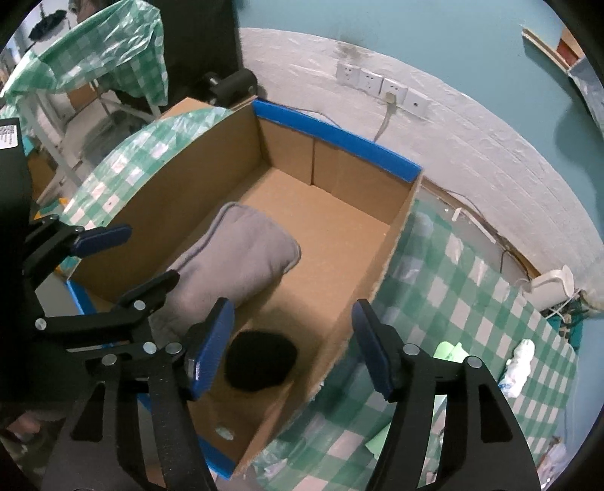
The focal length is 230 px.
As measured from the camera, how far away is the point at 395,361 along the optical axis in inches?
2.67

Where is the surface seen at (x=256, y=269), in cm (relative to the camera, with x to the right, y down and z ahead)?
(-3.6, 2.5, 23.5)

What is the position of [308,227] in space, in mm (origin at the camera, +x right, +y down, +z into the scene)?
(21, -22, 296)

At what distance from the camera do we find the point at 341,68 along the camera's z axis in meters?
0.630

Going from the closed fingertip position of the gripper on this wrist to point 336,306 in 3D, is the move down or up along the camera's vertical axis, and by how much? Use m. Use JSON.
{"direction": "down", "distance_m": 0.032}

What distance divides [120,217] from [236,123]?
176mm

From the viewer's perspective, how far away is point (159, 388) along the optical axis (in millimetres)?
52

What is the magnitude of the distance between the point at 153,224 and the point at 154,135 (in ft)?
0.904

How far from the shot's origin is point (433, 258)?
25.6 cm

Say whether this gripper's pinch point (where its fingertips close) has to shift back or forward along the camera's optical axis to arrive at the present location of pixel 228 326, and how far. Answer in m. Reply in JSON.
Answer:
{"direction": "back", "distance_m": 0.025}

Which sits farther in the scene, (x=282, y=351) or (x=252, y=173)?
(x=252, y=173)

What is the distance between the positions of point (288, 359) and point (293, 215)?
0.586 ft

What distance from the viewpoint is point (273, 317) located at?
0.807 feet

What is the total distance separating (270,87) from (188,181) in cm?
90.9

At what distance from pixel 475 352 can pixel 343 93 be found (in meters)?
0.864

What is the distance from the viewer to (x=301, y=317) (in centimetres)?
24.6

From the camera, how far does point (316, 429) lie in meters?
0.181

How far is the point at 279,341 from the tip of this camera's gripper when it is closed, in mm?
120

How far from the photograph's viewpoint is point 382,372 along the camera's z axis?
0.068 m

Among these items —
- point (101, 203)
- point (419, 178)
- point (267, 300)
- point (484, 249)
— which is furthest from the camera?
point (484, 249)

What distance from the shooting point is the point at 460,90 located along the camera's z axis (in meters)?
0.427

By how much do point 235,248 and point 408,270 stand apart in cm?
20.0

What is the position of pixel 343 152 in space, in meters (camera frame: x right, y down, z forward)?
(0.057, -0.103, 0.241)

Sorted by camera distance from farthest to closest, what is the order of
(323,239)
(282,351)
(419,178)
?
(323,239) → (282,351) → (419,178)

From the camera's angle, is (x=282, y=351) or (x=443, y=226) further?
(x=443, y=226)

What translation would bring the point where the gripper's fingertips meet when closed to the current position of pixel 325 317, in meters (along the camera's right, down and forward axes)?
(0.036, 0.043, 0.116)

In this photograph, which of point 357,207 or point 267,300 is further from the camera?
point 357,207
